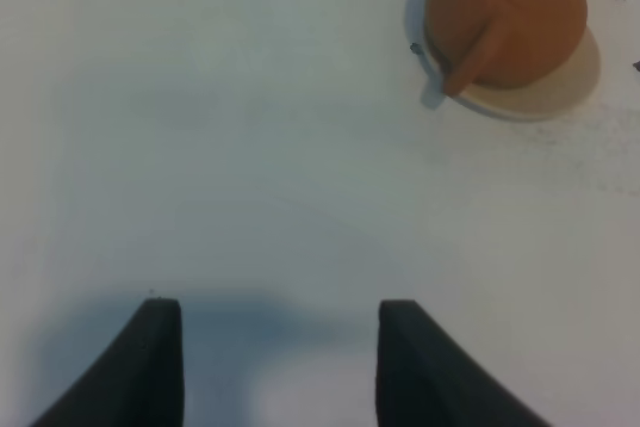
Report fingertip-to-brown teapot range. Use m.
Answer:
0.278 m
